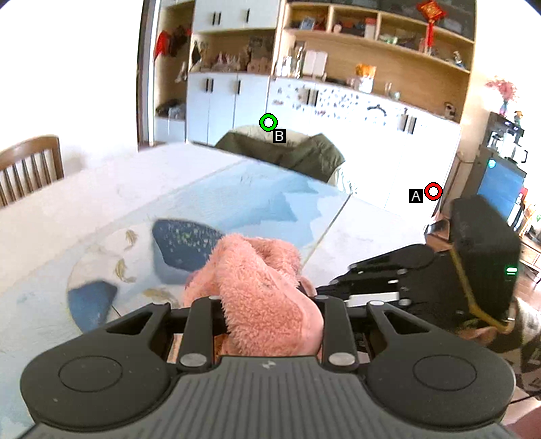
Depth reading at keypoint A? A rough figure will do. approximately 6 feet
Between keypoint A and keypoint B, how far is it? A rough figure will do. approximately 5 feet
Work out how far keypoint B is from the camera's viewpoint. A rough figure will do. approximately 7 feet
